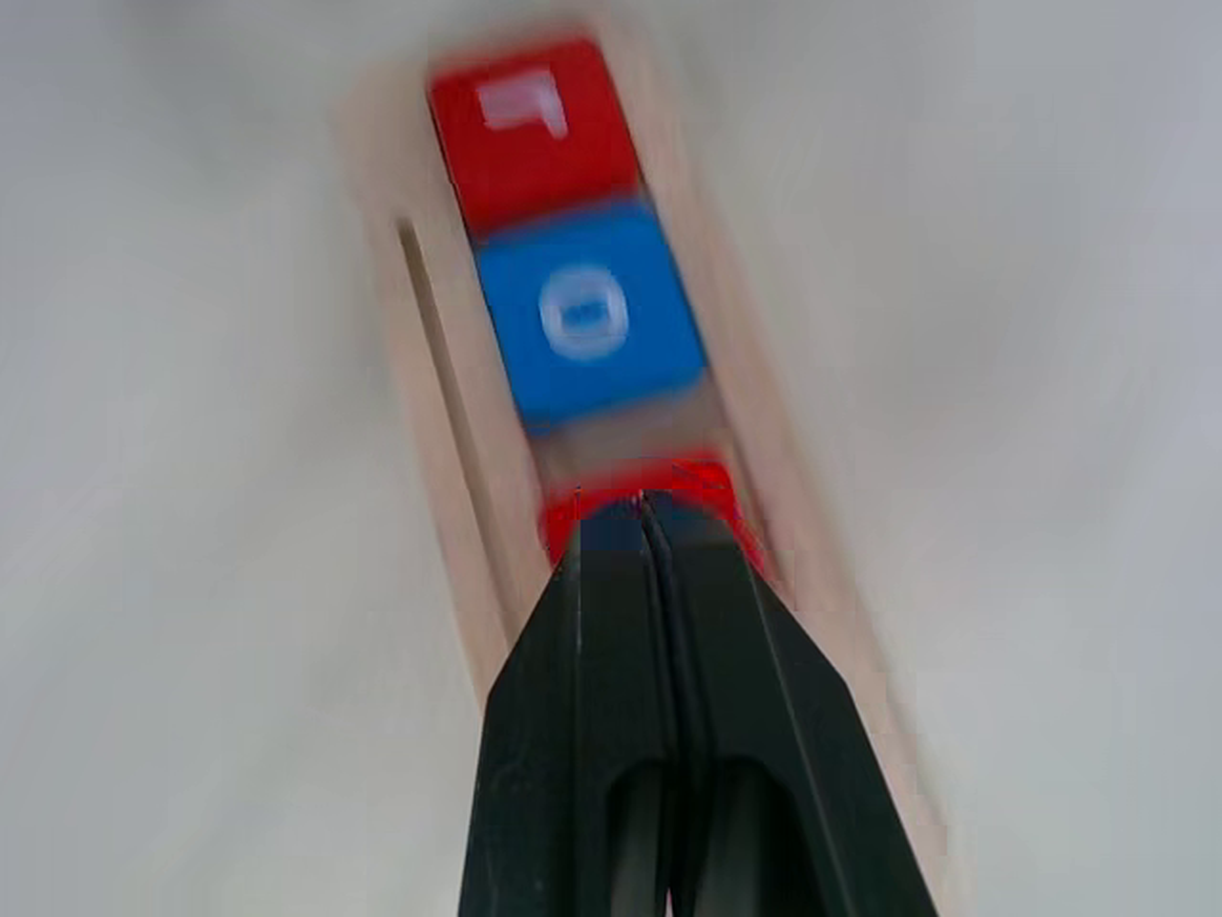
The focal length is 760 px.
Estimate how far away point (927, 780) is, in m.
0.122
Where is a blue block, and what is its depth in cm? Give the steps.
Position in the image: (583, 291)
Edge pixels: (561, 218), (618, 406)
Size in pixels = √((618 − 561)² + (406 − 218)²) = 196 px
Physical size ≈ 3.6 cm
Distance from the camera = focal length × physical size ÷ size in pixels = 760 × 3.6 ÷ 196 = 14.0 cm
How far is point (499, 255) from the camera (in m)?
0.134
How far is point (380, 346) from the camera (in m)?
0.139
